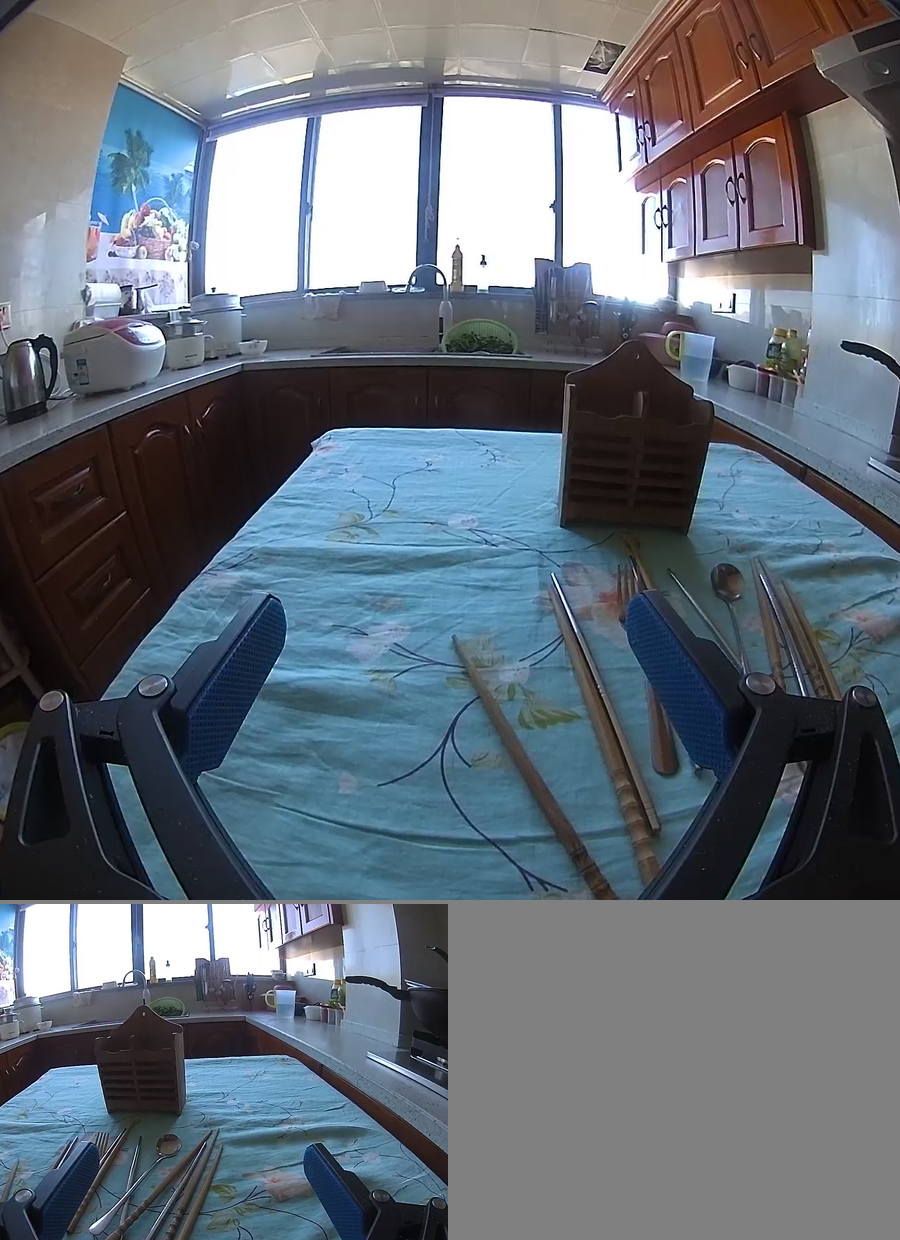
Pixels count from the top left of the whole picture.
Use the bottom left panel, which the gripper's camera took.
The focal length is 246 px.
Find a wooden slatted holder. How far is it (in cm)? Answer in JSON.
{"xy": [141, 1074], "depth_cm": 37.9}
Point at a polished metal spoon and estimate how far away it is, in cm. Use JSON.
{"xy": [169, 1145], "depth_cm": 29.9}
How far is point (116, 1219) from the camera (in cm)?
19.1
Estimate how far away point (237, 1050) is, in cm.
141.8
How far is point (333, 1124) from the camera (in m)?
0.317
